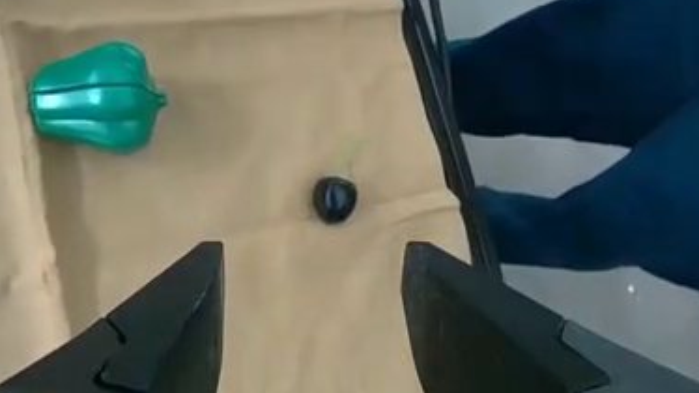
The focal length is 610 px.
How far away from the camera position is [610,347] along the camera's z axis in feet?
0.24

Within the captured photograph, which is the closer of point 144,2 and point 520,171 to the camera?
point 144,2

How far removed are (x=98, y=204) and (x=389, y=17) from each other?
0.688 feet

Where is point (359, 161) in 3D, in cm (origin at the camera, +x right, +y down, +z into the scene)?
(0.5, -2.0, 34.6)

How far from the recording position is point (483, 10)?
1.65 metres

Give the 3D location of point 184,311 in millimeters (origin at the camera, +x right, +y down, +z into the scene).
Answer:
(-21, 15, 75)

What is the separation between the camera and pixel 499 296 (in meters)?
0.09

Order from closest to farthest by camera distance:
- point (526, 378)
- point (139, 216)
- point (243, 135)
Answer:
point (526, 378), point (139, 216), point (243, 135)

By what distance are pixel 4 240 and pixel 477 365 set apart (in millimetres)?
232

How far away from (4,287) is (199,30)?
15.7 cm

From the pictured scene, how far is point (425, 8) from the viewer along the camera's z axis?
39.7cm

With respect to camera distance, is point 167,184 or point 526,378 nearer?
point 526,378

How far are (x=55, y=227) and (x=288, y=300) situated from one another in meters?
0.12

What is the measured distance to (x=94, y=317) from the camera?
25.9 cm

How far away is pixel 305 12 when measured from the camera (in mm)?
343

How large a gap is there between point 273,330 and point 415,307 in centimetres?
21.3

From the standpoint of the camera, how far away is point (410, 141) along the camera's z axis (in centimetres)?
36.7

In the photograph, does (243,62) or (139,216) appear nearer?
(139,216)

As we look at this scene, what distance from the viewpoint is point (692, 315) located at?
1.75 meters

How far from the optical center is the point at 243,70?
1.042ft

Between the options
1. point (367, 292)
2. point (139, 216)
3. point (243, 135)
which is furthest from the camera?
point (367, 292)

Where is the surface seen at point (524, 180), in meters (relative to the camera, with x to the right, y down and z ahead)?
(0.402, -0.039, 1.481)

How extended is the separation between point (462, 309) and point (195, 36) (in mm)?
261
